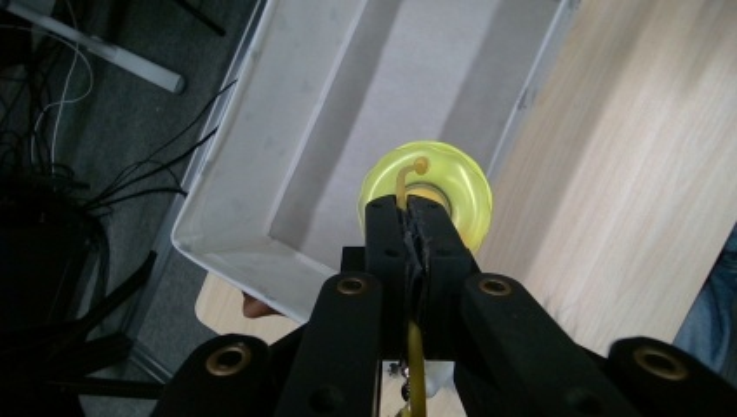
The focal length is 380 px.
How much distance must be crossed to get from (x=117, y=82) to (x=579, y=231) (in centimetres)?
182.7

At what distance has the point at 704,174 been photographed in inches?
16.87

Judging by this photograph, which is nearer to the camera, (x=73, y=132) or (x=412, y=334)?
(x=412, y=334)

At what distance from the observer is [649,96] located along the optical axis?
17.64 inches

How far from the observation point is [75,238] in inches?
59.24

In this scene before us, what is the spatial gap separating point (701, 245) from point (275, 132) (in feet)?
1.734

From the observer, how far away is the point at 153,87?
5.007ft

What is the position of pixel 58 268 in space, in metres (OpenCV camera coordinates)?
(-1.229, 0.236, 1.481)

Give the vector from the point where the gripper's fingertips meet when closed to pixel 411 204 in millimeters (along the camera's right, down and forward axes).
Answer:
(5, -9, 20)

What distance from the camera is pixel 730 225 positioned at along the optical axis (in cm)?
42.0

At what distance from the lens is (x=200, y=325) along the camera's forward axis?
1.389m

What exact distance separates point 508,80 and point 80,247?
1.751m

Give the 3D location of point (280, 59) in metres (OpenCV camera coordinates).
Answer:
(-0.105, -0.179, 0.451)

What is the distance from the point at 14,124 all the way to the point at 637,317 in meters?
2.414

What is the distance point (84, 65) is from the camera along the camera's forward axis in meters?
1.646

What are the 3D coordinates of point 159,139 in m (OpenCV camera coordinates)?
(-0.842, -0.277, 1.507)

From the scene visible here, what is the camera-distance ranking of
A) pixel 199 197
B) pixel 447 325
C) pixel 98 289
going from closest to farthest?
pixel 447 325 < pixel 199 197 < pixel 98 289

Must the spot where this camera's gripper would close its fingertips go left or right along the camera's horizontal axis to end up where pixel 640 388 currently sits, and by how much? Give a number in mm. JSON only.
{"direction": "right", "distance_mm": 29}

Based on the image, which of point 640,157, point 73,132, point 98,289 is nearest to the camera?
point 640,157

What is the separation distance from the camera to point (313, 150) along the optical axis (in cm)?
56.4

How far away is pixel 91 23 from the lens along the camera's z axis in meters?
1.645

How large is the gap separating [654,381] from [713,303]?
22.49 inches

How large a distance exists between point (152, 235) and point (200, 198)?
1.278 m

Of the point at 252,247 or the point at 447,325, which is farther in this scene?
the point at 252,247

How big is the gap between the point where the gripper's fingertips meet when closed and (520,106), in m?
0.247

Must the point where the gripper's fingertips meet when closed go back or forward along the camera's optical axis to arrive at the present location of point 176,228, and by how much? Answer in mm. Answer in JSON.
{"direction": "forward", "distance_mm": 288}

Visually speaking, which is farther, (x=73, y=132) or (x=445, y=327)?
(x=73, y=132)
